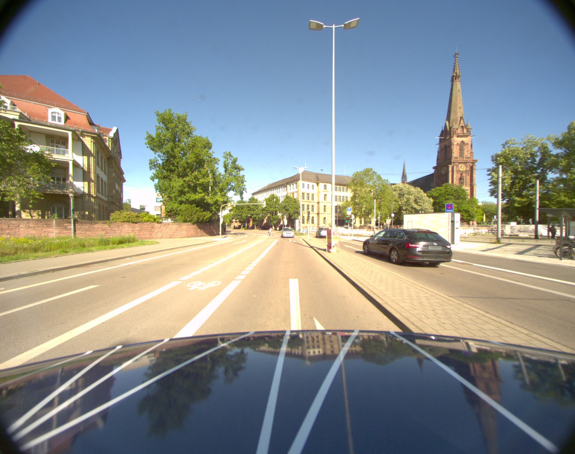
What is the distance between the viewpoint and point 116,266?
9666 millimetres

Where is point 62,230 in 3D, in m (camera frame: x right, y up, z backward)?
(-22.03, -0.16, -19.62)

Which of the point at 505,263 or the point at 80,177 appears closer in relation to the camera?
the point at 505,263

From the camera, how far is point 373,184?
6229 cm

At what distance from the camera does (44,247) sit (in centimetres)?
1175

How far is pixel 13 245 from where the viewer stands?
10.5 meters

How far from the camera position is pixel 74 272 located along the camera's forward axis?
8537 millimetres

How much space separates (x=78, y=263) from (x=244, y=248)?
364 inches

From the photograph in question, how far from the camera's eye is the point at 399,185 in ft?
218

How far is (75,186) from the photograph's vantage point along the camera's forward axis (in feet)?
91.8

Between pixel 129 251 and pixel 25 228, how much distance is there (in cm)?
1314

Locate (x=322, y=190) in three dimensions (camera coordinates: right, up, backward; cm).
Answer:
(1342, 1550, -7985)

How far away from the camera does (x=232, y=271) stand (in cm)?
796

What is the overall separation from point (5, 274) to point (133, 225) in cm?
1833

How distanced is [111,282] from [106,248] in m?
10.2

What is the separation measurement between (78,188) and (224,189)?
20128 mm

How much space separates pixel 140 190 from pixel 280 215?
5273cm

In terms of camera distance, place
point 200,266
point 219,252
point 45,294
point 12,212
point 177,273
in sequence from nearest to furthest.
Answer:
1. point 45,294
2. point 177,273
3. point 200,266
4. point 219,252
5. point 12,212

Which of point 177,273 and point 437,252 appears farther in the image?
point 177,273

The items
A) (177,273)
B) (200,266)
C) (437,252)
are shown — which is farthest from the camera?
(200,266)

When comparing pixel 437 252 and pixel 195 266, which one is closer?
pixel 437 252

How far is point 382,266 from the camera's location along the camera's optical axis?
8383mm

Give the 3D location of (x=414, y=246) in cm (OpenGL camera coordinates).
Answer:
(454, -63, -728)
